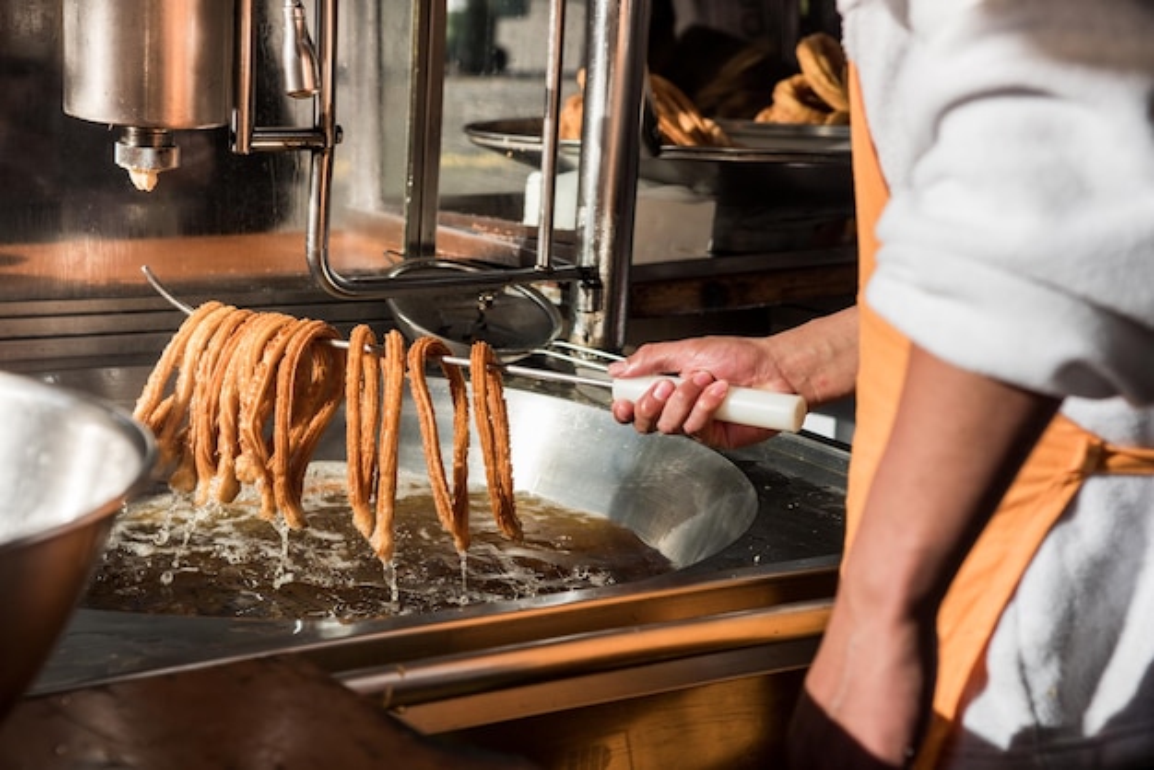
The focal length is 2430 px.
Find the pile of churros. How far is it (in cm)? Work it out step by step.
Location: (295, 395)
Endpoints: (144, 387), (509, 454)
Size in the image = √((509 - 144)² + (454 - 387)²) = 371 px
True size ≈ 33.3 cm
Depth = focal length · true size / size in the image = 2430 · 33.3 / 371 = 218.1 cm
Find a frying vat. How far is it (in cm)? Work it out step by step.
Location: (428, 566)
Endpoints: (96, 583), (749, 483)
Size in the image = √((749 - 96)² + (583 - 483)²) = 661 px
True size ≈ 61.4 cm
Depth = focal length · true size / size in the image = 2430 · 61.4 / 661 = 225.7 cm
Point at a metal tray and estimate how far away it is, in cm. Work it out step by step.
Location: (697, 163)
Endpoints: (465, 133), (848, 159)
Size in the image = √((848 - 465)² + (159 - 133)²) = 384 px
True size ≈ 49.5 cm
Depth = focal length · true size / size in the image = 2430 · 49.5 / 384 = 313.2 cm
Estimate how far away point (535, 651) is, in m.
1.819
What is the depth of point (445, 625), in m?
1.810
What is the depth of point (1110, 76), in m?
1.501
